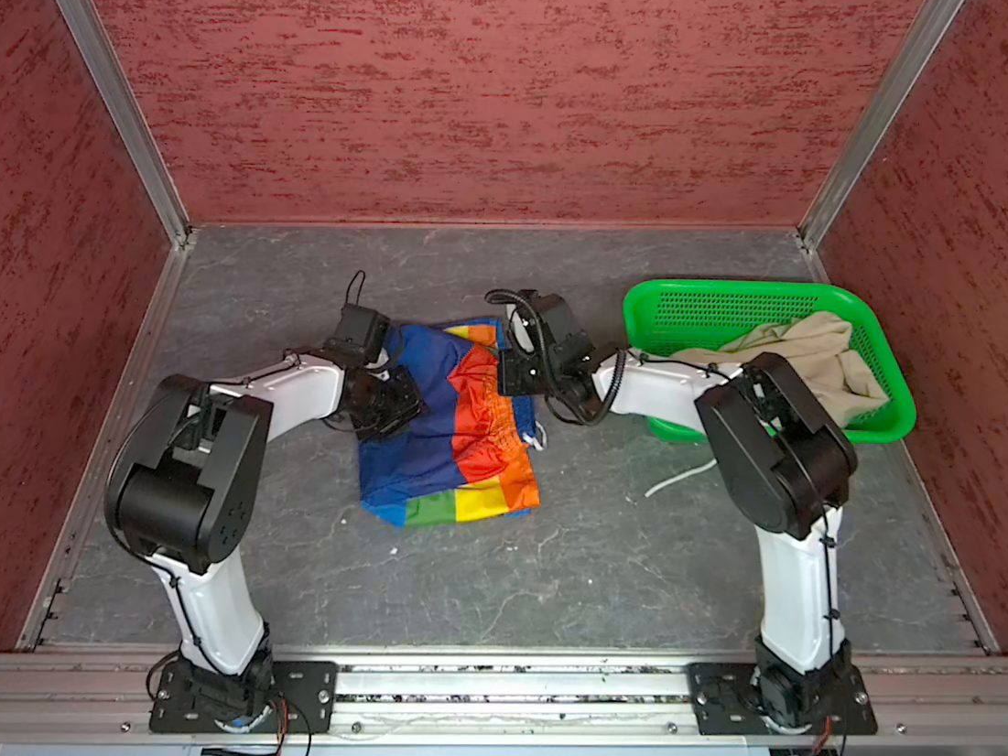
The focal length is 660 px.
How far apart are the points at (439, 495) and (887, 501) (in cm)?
61.8
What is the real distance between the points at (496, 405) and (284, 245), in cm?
51.3
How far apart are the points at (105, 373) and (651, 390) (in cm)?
83.8
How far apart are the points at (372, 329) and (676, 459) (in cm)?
48.0
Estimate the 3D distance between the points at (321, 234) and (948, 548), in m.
1.091
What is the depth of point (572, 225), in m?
1.275
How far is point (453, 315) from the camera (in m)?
1.111
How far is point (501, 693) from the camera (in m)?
0.772
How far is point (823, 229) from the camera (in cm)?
125.0
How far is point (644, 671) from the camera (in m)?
0.791
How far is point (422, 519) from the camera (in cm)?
86.1
